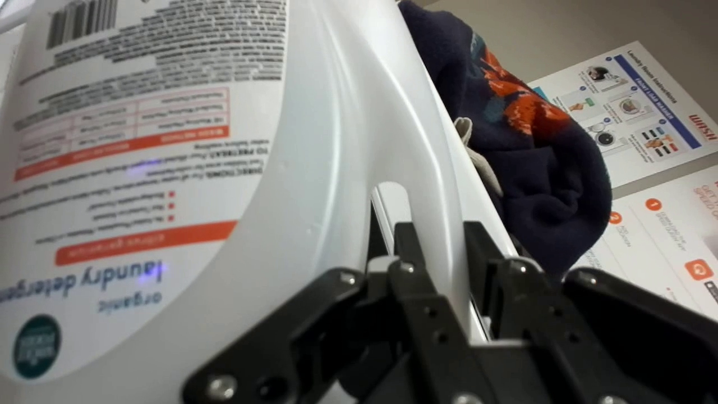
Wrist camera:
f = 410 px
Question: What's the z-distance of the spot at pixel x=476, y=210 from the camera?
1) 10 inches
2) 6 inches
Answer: 1

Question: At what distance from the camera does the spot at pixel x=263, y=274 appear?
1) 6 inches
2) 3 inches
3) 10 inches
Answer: 1

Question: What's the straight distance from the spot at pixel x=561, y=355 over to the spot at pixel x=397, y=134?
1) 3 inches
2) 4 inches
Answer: 2

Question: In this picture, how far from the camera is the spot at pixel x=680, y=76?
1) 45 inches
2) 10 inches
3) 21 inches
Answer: 1

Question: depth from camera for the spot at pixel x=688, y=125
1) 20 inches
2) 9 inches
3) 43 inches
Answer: 3

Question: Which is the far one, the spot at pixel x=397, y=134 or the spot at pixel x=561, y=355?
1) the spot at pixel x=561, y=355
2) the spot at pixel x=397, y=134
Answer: 2

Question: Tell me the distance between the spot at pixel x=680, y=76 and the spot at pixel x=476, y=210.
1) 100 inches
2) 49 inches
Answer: 2

